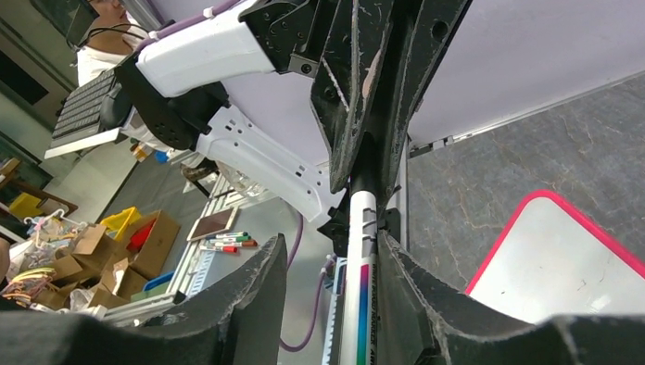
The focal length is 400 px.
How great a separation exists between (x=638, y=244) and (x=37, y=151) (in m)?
5.63

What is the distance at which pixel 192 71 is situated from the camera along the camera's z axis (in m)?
0.41

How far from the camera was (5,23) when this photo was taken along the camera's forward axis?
447.6 cm

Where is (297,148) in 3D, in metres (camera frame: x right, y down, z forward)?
(-0.055, -0.075, 0.900)

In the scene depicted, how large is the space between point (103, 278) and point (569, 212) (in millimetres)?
2825

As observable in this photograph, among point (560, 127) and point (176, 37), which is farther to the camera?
point (560, 127)

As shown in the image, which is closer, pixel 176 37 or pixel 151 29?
pixel 176 37

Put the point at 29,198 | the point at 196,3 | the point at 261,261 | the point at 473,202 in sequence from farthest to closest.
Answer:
the point at 29,198 > the point at 196,3 > the point at 473,202 > the point at 261,261

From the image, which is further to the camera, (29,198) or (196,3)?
(29,198)

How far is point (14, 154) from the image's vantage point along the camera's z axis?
4549mm

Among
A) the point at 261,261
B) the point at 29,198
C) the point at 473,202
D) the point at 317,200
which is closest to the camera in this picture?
the point at 261,261

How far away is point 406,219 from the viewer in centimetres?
66.3

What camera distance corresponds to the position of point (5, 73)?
4.50 metres

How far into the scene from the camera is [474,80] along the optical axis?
725mm

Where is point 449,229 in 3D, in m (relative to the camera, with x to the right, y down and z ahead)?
(0.193, 0.071, 0.595)

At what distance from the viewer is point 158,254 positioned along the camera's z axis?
2748mm

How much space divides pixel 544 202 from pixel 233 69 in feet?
0.96

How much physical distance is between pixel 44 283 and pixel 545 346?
3.19 metres

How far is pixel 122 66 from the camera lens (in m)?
0.44

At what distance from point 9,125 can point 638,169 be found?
5.62 m

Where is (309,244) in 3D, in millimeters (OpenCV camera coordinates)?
(-24, 116, 752)

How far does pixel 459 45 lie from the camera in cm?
68.8

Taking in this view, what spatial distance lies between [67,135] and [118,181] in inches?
164.12
